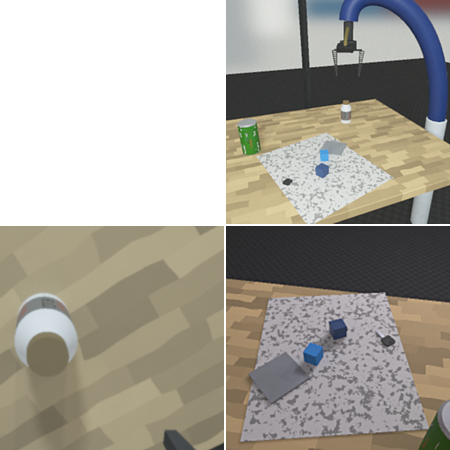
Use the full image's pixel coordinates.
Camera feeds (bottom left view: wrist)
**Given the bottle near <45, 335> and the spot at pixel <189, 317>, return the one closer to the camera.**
The bottle near <45, 335> is closer.

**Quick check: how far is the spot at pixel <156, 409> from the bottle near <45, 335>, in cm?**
I get 19.4 centimeters.

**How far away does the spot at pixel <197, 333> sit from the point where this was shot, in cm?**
Depth: 38.6 centimeters.

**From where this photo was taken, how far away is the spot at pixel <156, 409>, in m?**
It's about 0.405 meters away.

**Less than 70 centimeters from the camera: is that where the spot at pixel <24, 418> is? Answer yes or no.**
yes

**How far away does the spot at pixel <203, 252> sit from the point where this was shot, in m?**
About 0.362 meters.

